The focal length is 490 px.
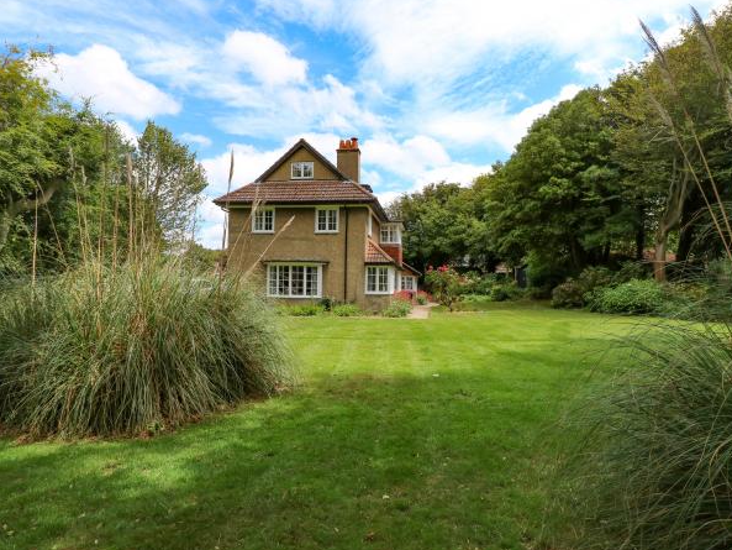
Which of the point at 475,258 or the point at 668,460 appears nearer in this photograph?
the point at 668,460

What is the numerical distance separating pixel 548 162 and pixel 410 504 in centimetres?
2566

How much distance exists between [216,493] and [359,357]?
6.30 metres

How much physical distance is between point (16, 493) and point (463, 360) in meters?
7.48

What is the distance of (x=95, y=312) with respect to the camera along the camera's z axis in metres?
5.33

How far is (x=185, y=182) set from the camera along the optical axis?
650 centimetres

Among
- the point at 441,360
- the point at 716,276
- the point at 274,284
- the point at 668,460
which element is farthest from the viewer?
the point at 274,284

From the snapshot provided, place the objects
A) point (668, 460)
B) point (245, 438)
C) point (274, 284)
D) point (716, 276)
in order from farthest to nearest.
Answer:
point (274, 284), point (245, 438), point (716, 276), point (668, 460)

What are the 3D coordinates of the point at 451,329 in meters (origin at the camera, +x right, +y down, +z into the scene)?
(2.67, 1.71, 15.35)

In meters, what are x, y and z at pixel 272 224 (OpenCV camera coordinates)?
(-4.62, -2.48, 23.70)

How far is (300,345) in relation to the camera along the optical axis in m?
11.5

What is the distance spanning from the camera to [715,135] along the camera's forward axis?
1889 cm

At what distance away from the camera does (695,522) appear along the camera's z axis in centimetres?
242

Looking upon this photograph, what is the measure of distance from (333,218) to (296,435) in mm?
18731

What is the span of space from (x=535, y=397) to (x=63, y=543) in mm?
5507

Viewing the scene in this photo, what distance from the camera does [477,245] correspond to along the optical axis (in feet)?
144

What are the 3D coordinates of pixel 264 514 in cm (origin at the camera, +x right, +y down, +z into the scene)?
(-74, 174, 348)

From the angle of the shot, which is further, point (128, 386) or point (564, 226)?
point (564, 226)

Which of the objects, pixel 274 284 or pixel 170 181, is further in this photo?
pixel 274 284

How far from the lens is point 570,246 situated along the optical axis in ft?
93.8

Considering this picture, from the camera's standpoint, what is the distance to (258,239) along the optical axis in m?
23.4

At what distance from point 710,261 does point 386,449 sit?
313cm

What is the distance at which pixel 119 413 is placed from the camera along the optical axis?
204 inches
